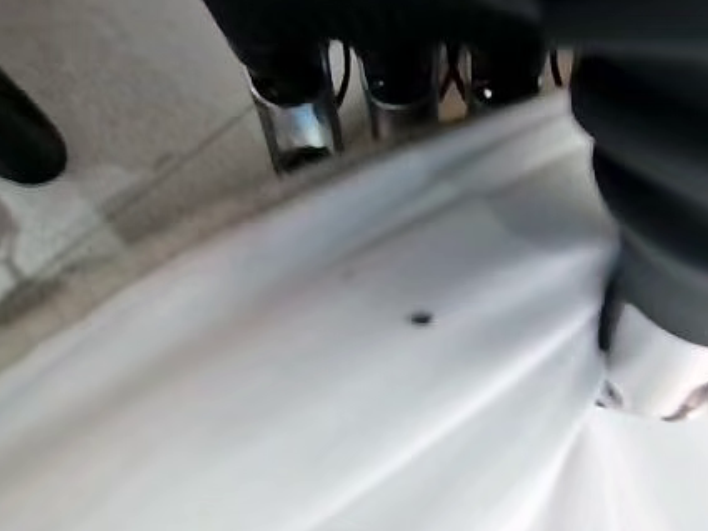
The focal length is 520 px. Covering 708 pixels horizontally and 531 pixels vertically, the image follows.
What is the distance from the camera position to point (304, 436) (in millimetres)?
135

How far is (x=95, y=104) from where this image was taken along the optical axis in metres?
0.669

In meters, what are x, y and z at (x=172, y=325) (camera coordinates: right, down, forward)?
(-0.048, 0.016, 0.145)

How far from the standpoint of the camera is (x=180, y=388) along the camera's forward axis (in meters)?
0.142

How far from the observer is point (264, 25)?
115 mm

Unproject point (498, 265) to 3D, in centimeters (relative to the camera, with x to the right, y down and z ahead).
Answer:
(3.8, 0.0, 13.4)

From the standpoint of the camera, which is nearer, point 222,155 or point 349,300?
point 349,300

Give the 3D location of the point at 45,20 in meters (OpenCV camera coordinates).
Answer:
(-0.339, -0.269, 0.675)

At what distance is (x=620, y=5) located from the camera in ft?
0.205

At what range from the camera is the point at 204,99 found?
68.5 cm

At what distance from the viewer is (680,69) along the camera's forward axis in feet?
0.225

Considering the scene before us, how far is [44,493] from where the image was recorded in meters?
0.134

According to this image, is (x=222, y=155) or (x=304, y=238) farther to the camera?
(x=222, y=155)

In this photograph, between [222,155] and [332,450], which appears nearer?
[332,450]

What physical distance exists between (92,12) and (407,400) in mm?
709

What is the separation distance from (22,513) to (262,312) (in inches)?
2.95

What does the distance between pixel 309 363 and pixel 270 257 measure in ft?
0.100

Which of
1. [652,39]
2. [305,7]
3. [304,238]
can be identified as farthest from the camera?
[304,238]

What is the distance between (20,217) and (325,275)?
60.3cm

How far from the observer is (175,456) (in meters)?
0.137

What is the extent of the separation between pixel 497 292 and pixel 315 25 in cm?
7.3

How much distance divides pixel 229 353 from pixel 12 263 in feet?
1.924

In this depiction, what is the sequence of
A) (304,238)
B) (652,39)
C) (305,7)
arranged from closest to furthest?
(652,39) < (305,7) < (304,238)
